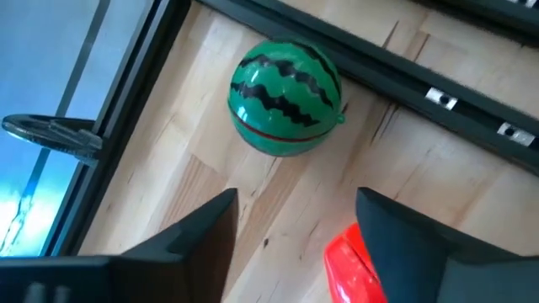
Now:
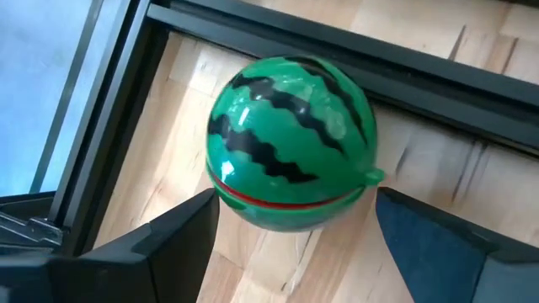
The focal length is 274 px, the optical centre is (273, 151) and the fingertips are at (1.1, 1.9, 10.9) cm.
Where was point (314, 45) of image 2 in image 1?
[298, 26]
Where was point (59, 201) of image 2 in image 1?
[100, 122]
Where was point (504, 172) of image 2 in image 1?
[406, 124]
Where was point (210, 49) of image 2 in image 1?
[221, 18]
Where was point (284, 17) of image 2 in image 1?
[276, 2]
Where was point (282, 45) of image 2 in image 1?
[276, 24]
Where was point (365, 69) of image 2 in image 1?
[329, 47]
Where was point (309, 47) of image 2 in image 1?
[294, 28]
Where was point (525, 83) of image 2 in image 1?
[428, 70]
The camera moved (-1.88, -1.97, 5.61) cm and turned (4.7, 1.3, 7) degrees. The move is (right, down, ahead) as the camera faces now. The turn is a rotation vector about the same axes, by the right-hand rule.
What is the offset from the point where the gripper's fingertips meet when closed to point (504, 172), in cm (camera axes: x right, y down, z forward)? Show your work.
Same point in image 1: (406, 124)
Lens distortion: small
With the camera's turn undone = (406, 124) rotated by (-4.7, -1.3, -7) degrees = (395, 131)
Shift in x = 395 - 504 = -109 px
Pixels from centre = 395 - 273 = 122 px
Depth = (focal length · move right - pixels from centre · move ahead) / shift = (274 · (-1.88) - 122 · 5.61) / (-109) = (-515.12 - 684.42) / (-109) = -1199.54 / (-109) = 11.0 cm
Right of the camera = (x - centre x) · depth / focal length = (504 - 273) · 11.0 / 274 = 9.3 cm
Down from the camera = (y - centre y) · depth / focal length = (172 - 151) · 11.0 / 274 = 0.8 cm
From the fingertips = (right, down, depth) - fingertips = (9.3, 0.8, 11.0) - (1.1, 1.9, 10.9) = (8.2, -1.1, 0.1) cm
Between the fingers? no
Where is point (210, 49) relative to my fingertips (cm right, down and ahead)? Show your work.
Same point in image 1: (221, 18)
Lens distortion: small
With the camera's turn undone = (221, 18) rotated by (-4.7, -1.3, -7) degrees = (202, 51)
Shift in x = 202 - 210 = -8 px, too small to triangulate
Depth ≈ 15.1 cm
Right of the camera = (x - centre x) · depth / focal length = (210 - 273) · 15.1 / 274 = -3.5 cm
Down from the camera = (y - centre y) · depth / focal length = (49 - 151) · 15.1 / 274 = -5.6 cm
From the fingertips = (right, down, depth) - fingertips = (-3.5, -5.6, 15.1) - (1.1, 1.9, 10.9) = (-4.6, -7.5, 4.2) cm
Between the fingers? no
